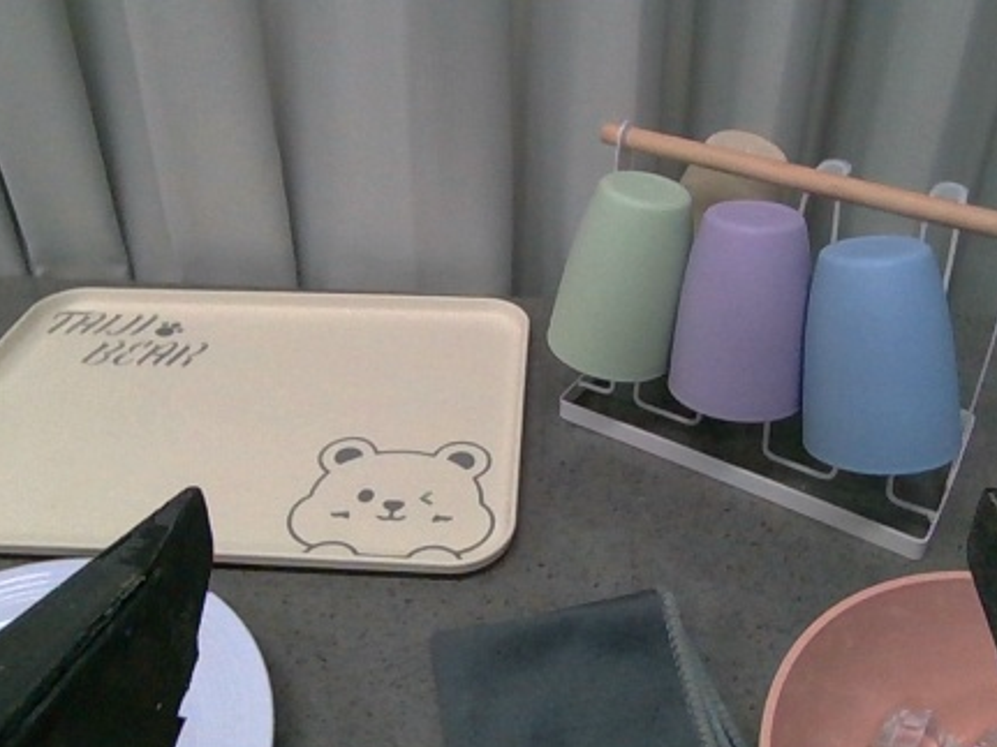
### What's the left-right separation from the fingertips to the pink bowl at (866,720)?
13.9 centimetres to the right

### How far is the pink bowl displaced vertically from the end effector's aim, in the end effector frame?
25.7 centimetres down

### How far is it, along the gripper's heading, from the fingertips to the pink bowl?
Approx. 15.8 centimetres

